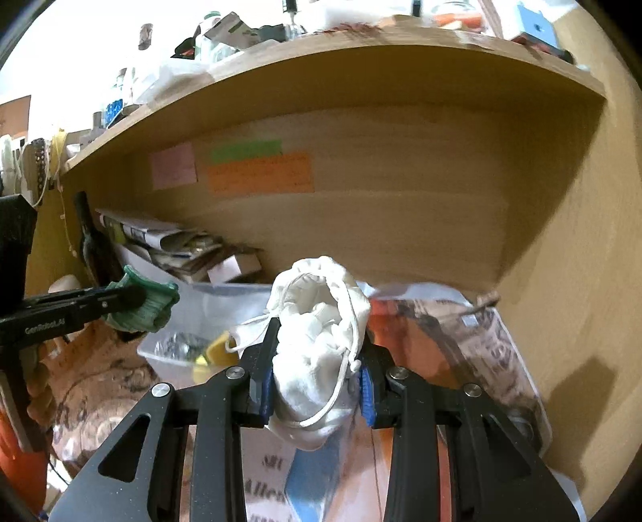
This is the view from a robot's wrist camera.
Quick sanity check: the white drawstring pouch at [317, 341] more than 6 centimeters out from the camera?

yes

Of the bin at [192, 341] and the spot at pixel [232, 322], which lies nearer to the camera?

bin at [192, 341]

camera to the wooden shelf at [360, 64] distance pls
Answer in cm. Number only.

13.9

